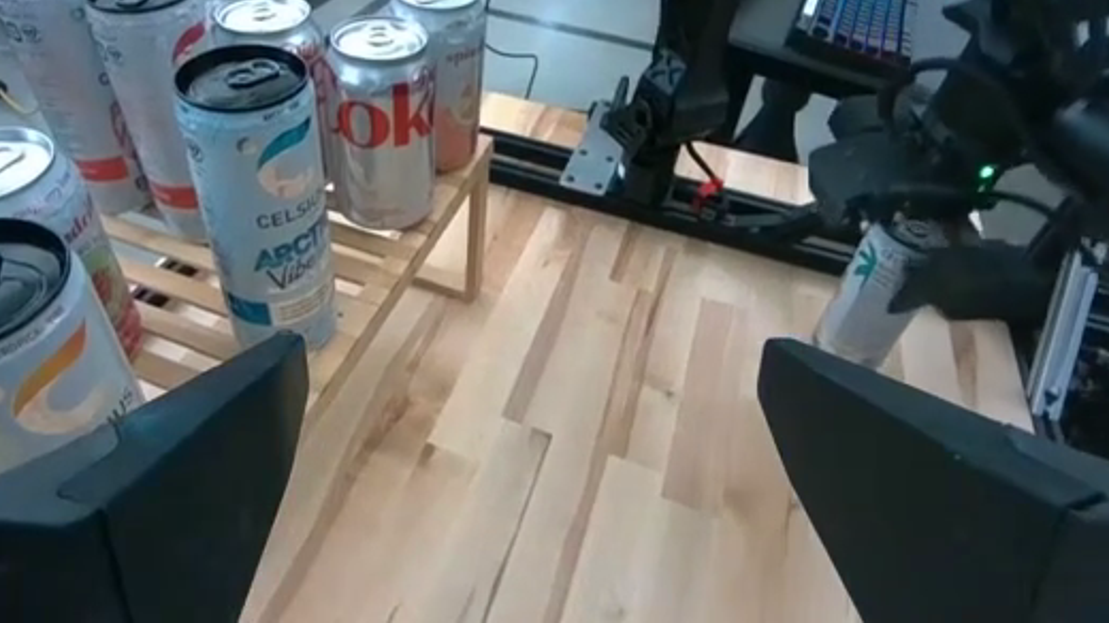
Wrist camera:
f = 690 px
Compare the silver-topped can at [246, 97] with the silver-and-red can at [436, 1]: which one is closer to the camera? silver-topped can
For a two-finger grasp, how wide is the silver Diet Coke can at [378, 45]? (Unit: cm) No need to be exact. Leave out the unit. 5
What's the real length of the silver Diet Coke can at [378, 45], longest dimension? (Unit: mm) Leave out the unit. 127
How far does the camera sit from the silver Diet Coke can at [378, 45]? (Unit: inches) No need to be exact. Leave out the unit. 15
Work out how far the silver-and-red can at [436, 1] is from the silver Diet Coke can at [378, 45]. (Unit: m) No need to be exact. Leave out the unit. 0.07
